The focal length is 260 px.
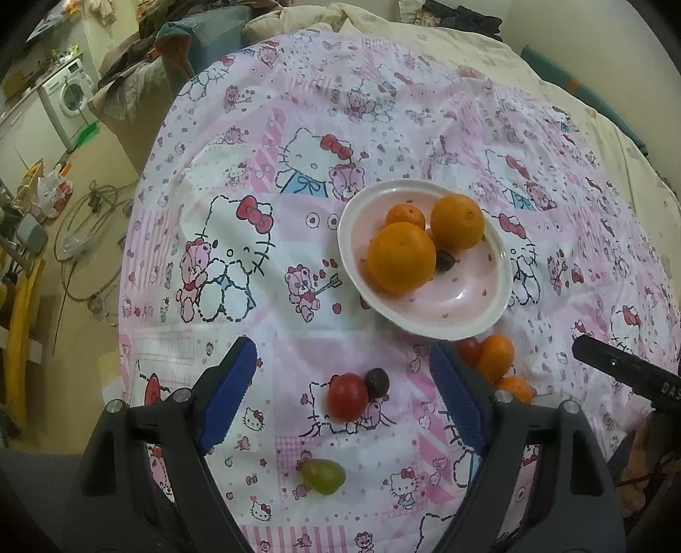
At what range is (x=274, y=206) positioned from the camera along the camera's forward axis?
0.859 ft

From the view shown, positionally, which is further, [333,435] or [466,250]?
[466,250]

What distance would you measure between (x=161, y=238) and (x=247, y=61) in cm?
34.1

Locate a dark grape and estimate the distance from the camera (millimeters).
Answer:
[446, 260], 262 millimeters

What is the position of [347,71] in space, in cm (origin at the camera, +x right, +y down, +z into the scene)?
(1.1, -39.5, 40.3)

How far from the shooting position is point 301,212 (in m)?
0.267

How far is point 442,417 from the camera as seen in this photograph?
19.5cm

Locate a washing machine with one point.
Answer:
[68,92]

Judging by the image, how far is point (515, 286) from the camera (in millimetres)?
259

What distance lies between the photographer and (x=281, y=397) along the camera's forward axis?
18.3cm

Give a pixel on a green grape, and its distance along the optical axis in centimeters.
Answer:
(324, 477), 14.5 centimeters

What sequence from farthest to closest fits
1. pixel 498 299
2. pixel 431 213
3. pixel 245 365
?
pixel 431 213 → pixel 498 299 → pixel 245 365

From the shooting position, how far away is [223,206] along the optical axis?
246 millimetres

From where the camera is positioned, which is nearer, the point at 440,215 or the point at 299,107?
the point at 440,215

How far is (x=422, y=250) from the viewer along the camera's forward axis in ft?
0.714

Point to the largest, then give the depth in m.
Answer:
[401,257], 0.215 m

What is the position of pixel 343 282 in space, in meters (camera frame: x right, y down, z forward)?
(0.001, 0.009, 0.243)

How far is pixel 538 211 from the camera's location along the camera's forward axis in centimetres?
32.1

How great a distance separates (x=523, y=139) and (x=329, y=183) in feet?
1.399

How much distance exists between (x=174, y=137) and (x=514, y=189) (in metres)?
0.520

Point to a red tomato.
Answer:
(347,396)

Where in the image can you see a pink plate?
(426, 330)

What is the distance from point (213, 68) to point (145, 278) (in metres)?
0.338
